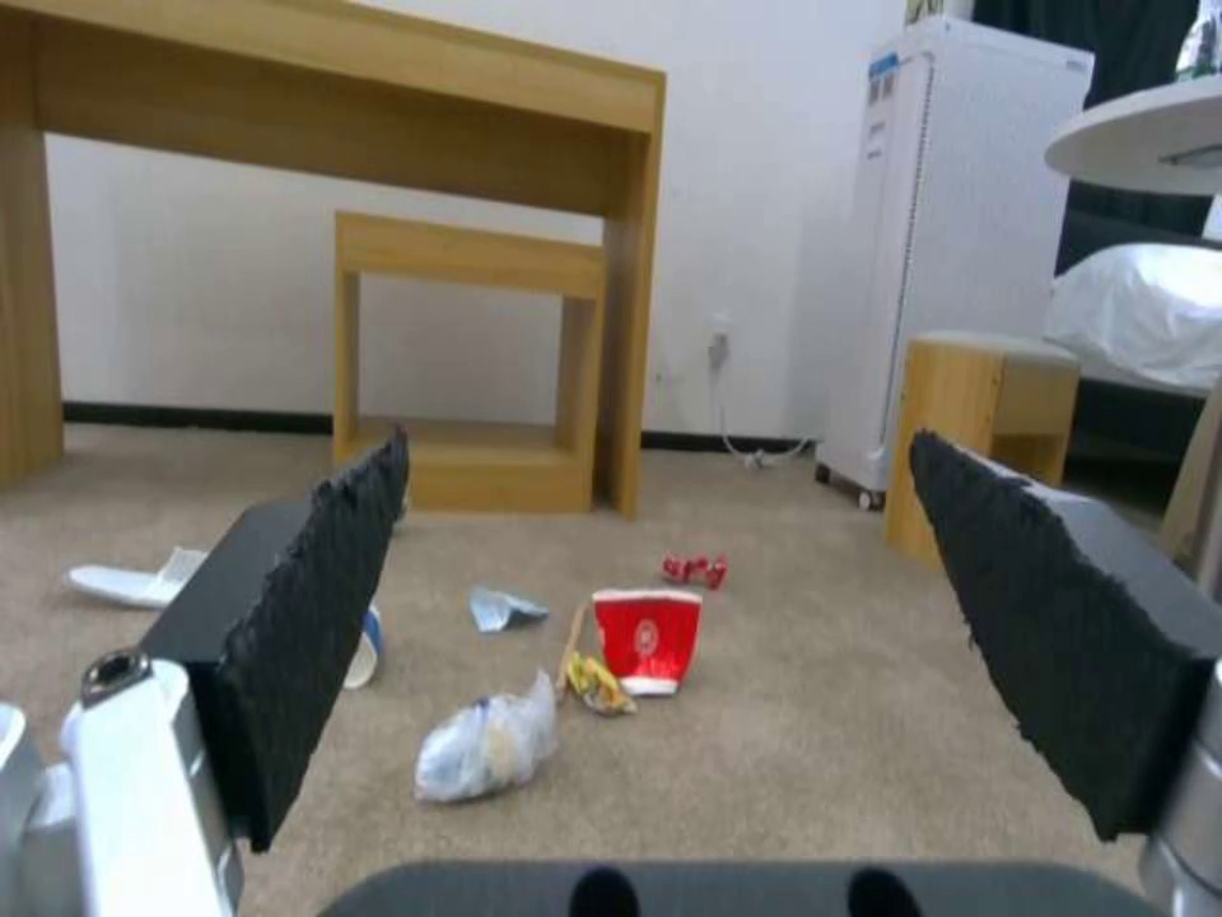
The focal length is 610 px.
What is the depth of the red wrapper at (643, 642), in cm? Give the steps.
Physical size ≈ 13.9 cm
Edges: (602, 642), (695, 642)
Size in the image = 695 − 602 = 93 px
Depth = focal length × physical size ÷ size in the image = 610 × 13.9 ÷ 93 = 91.2 cm
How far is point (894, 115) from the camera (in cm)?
173.0
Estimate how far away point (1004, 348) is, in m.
1.367
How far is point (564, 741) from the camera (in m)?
0.763
